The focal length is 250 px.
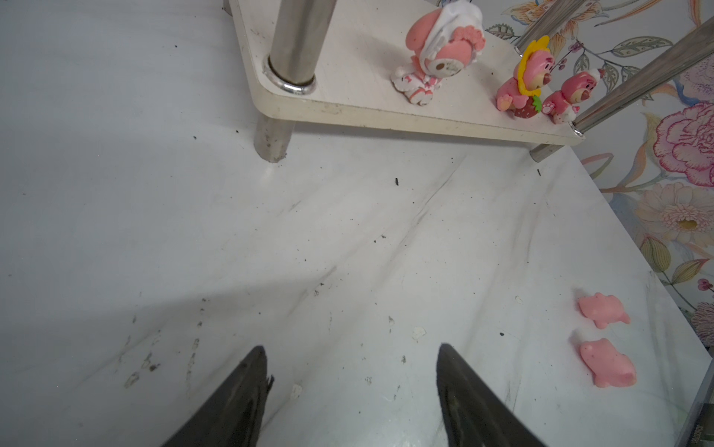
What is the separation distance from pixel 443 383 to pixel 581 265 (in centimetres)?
39.0

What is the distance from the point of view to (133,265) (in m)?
0.129

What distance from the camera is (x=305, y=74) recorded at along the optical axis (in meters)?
0.138

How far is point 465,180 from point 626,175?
0.524m

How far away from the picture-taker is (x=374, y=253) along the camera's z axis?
0.200 meters

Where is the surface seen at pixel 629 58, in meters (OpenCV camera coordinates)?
(0.598, -0.320, 0.542)

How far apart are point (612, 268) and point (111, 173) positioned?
0.607m

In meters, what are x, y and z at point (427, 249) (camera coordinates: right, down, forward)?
(0.068, 0.027, 0.229)

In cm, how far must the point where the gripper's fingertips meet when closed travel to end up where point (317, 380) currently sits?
6.6

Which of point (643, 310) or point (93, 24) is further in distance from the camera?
point (643, 310)

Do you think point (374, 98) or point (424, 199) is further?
point (424, 199)

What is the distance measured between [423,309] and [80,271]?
8.14 inches

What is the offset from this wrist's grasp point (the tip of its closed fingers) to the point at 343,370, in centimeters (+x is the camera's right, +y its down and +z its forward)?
(-0.5, 3.7, 5.9)

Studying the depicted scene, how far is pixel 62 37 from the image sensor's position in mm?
162

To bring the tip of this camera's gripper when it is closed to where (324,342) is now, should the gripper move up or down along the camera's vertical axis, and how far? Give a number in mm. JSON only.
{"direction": "down", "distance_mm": 22}

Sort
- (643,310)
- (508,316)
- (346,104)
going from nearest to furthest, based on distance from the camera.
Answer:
(346,104) → (508,316) → (643,310)

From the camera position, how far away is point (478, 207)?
0.296 metres

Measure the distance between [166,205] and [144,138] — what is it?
4.6 cm

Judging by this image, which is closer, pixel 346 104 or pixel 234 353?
pixel 234 353

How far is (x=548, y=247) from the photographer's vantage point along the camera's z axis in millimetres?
331

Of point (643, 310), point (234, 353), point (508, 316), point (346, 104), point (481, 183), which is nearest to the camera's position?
point (234, 353)

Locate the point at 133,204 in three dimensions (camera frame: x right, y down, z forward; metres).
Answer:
(-0.124, -0.006, 0.140)

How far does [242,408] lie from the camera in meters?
0.074

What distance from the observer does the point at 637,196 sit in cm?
53.7

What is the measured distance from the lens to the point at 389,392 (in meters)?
0.159

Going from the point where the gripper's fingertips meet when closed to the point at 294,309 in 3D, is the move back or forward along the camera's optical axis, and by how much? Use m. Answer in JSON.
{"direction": "forward", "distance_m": 0.061}

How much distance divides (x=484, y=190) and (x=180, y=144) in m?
0.321
